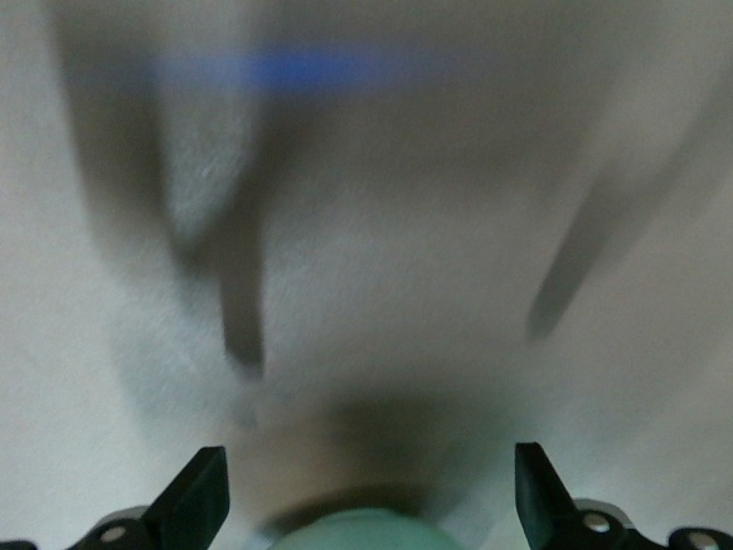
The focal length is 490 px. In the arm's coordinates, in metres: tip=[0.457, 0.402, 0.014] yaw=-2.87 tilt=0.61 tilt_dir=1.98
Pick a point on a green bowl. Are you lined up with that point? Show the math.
Green bowl: pixel (358, 541)
Where the gripper would land if lowered straight down: (370, 400)
Gap right in the image ~ -0.010 m
Gap up in the image ~ -0.061 m
Image right, in the arm's axes = (cos(yaw), sin(yaw)) = (cos(-2.87), sin(-2.87)) = (-0.963, -0.268)
Image up, in the arm's axes = (-sin(yaw), cos(yaw)) = (0.268, -0.963)
Move = gap right * image right + gap up * image up = -0.010 * (-0.963, -0.268) + (-0.061) * (0.268, -0.963) = (-0.007, 0.061) m
Target = tip + move = (0.457, 0.402) + (-0.007, 0.061) = (0.450, 0.463) m
Length of the move = sqrt((-0.007)**2 + 0.061**2) = 0.061 m
Lined up (within 0.02 m)? 0.061 >= 0.02, so no
